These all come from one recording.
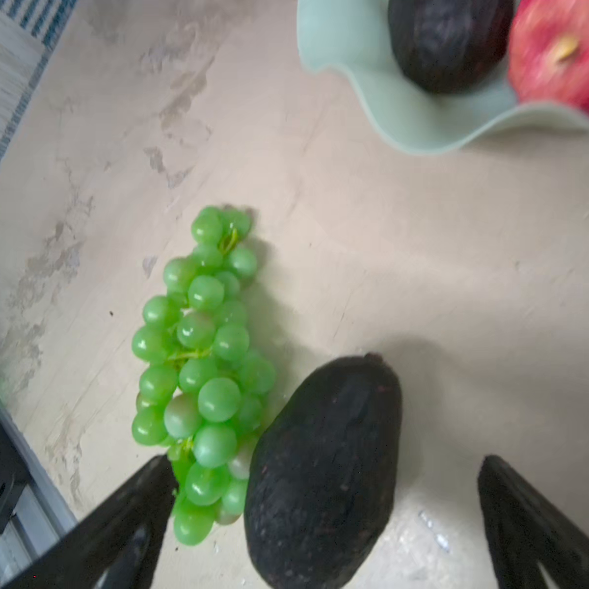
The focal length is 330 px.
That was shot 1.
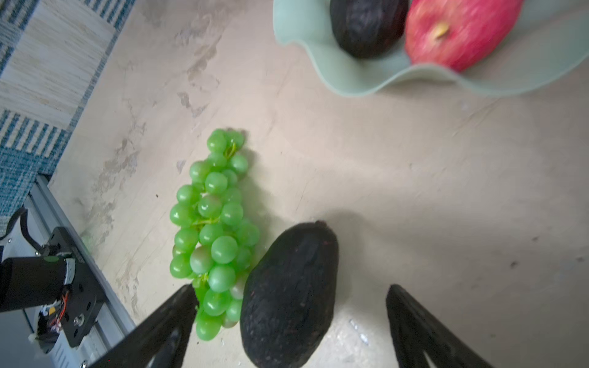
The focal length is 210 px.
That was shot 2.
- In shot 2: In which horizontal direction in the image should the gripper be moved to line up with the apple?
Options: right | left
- right
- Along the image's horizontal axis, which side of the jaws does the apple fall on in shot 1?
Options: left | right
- right
